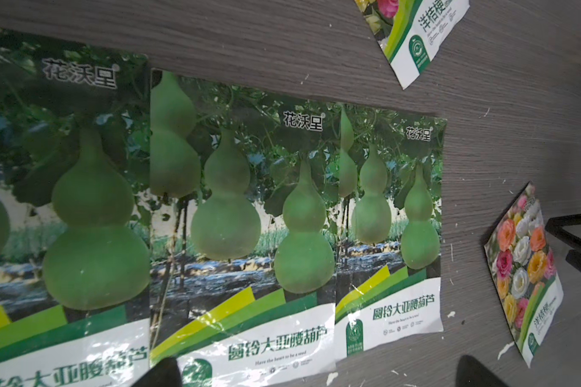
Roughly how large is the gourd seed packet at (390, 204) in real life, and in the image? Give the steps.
Real span: about 17.4 cm
Opposite edges: (388, 341), (392, 110)
Span in the image = sqrt((392 - 388)^2 + (341 - 110)^2) = 231 px
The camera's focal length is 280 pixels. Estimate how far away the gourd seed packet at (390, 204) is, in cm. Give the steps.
Distance from the camera = focal length * real span / span in the image = 280 * 17.4 / 231 = 21.1 cm
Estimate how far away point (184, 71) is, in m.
0.151
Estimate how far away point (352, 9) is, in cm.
19.9
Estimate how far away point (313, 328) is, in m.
0.197
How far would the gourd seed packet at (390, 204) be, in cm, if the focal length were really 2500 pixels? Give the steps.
Distance from the camera = focal length * real span / span in the image = 2500 * 17.4 / 231 = 188.3 cm
